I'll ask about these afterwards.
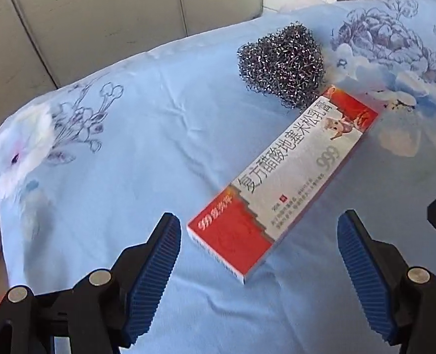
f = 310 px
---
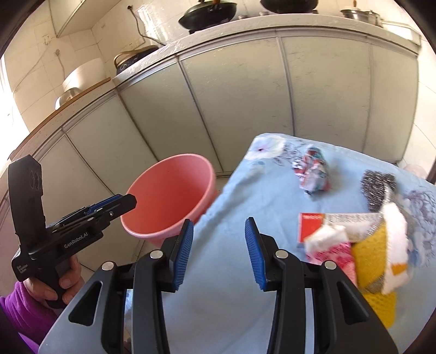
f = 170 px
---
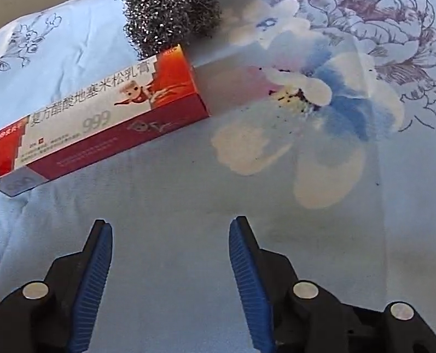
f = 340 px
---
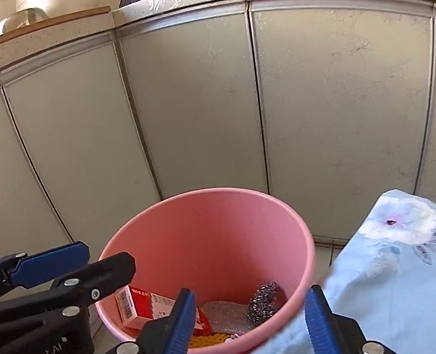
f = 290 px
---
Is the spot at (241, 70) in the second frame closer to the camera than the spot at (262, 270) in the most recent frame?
no
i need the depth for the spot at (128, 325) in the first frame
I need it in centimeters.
~7.1 centimetres
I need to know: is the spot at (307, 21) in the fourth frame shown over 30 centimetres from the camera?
yes
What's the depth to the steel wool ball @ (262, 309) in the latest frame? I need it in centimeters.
~37.5 centimetres
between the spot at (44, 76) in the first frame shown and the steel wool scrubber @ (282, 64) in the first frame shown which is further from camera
the spot at (44, 76) in the first frame shown
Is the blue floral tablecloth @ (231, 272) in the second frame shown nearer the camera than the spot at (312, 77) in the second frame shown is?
yes
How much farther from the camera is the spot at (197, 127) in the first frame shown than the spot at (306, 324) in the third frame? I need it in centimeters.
14.5 centimetres
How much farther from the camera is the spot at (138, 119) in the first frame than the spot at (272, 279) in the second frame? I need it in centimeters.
16.5 centimetres
